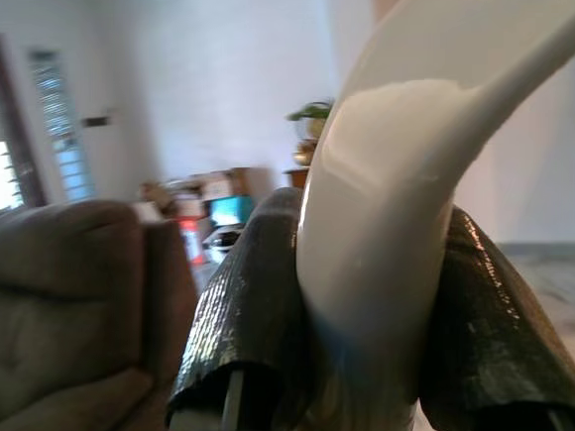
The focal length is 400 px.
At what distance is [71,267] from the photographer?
3.043ft

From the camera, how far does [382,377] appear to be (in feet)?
0.207

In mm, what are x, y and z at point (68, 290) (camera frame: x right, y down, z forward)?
(-508, 175, 948)

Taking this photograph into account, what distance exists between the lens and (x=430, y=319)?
62 millimetres

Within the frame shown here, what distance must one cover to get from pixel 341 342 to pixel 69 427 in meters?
1.006

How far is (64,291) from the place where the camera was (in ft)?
3.126

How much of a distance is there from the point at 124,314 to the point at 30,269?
0.268m

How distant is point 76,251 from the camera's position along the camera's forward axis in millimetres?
916

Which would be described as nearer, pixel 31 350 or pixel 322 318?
pixel 322 318

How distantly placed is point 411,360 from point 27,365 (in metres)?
1.183

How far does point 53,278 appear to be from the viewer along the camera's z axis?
3.125 feet

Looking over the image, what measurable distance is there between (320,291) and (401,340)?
14mm

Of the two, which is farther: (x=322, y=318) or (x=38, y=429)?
(x=38, y=429)

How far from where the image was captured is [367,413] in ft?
0.217

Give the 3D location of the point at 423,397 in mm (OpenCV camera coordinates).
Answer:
(22, 29, 65)

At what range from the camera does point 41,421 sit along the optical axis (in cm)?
85.9

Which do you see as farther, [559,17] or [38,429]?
[38,429]

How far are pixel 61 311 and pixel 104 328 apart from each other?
0.407 ft

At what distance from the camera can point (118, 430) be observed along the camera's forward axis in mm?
902

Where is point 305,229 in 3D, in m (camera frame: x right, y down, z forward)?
(0.003, 0.002, 0.060)
